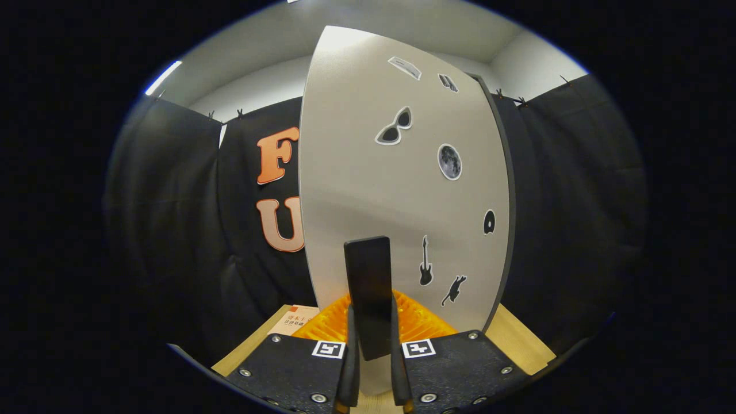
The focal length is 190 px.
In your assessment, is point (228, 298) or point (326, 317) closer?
point (326, 317)

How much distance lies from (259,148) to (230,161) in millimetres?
211

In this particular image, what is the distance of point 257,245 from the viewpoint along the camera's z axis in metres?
0.83

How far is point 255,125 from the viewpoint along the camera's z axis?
80.9 cm

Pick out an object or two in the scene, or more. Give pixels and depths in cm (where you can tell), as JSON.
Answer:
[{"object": "small printed booklet", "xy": [294, 319], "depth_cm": 54.7}, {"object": "dark flat handle", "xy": [368, 287]}, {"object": "shoe cabinet door", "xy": [368, 184]}, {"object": "white wall", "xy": [270, 86]}]

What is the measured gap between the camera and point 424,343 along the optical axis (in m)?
0.07

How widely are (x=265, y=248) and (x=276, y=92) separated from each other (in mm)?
1257

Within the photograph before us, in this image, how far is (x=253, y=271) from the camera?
824mm

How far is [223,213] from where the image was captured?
77.9 cm

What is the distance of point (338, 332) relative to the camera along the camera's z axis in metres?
0.09

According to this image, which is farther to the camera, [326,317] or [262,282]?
[262,282]

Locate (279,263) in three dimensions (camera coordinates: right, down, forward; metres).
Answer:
(-0.465, 0.278, 0.822)

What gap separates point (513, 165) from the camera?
77.6 centimetres

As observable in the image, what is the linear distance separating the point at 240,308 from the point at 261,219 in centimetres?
61.0

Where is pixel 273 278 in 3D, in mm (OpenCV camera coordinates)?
(-520, 382, 832)

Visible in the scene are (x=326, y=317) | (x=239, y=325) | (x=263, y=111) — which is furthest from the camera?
(x=263, y=111)

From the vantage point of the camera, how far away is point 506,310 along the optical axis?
0.59m

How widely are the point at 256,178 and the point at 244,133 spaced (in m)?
0.37
